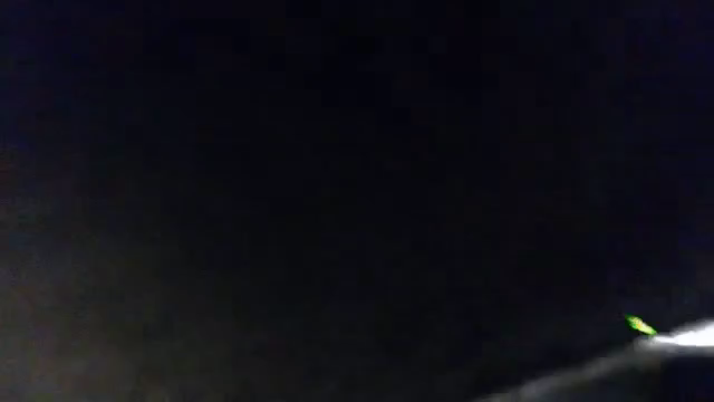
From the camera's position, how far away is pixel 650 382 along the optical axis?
0.037 m
